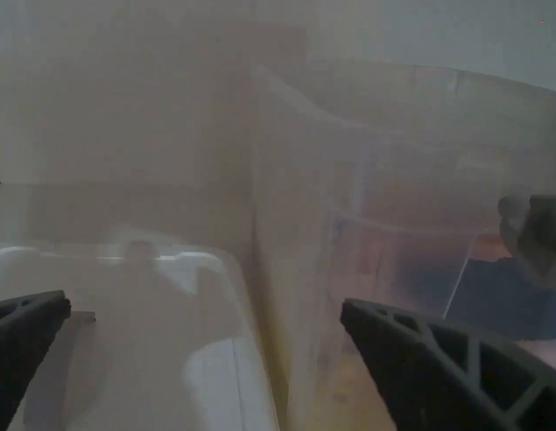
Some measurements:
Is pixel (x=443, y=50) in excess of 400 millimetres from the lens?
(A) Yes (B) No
A
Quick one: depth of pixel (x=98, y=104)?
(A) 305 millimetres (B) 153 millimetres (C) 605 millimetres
C
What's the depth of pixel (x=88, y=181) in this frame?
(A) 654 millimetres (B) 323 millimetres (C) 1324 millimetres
A
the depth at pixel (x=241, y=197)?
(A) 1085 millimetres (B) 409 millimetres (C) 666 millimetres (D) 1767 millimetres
C
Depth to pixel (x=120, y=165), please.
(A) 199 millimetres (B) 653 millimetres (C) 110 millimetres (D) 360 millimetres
B
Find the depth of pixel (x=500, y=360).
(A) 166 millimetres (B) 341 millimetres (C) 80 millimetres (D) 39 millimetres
C
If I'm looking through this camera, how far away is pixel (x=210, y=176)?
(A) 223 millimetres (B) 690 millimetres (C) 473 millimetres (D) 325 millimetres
B
